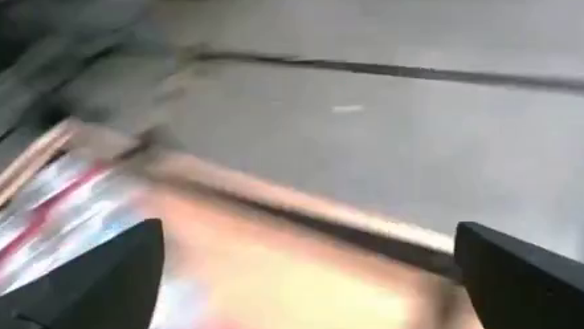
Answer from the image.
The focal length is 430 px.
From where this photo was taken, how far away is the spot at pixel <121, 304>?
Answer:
80mm.
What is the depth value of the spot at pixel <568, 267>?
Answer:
80mm.
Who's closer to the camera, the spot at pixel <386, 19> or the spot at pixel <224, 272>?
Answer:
The spot at pixel <224, 272>.
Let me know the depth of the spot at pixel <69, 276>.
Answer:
72mm.
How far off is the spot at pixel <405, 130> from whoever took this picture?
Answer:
1741mm.
